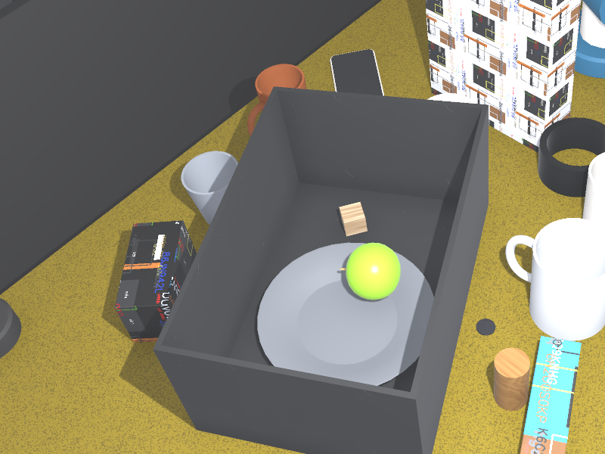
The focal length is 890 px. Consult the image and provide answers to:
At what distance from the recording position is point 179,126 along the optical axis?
1535 millimetres

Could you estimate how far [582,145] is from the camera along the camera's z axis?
1161 mm

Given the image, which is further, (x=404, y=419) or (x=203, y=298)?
(x=203, y=298)

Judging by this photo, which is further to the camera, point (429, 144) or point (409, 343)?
point (429, 144)

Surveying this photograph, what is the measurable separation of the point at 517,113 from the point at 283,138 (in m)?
0.306

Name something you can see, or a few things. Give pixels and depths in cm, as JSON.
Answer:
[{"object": "cup", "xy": [209, 179], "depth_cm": 118.4}, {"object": "coin", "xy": [485, 327], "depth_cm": 101.6}, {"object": "cylinder", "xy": [511, 378], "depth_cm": 89.7}]

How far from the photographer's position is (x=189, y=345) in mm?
931

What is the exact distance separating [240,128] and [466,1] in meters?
0.379

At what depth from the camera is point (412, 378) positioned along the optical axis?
3.242 ft

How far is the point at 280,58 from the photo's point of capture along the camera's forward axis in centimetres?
163.5

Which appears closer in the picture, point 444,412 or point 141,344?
point 444,412

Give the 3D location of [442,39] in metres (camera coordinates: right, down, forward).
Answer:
(0.186, -0.248, 1.181)

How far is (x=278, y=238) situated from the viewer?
1148 mm

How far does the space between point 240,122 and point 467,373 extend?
526mm

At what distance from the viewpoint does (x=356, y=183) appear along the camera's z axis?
1.171 metres

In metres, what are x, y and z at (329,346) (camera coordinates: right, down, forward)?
(0.031, 0.138, 1.027)

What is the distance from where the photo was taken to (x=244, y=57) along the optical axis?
1566 millimetres

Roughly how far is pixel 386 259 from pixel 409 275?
2.20 inches
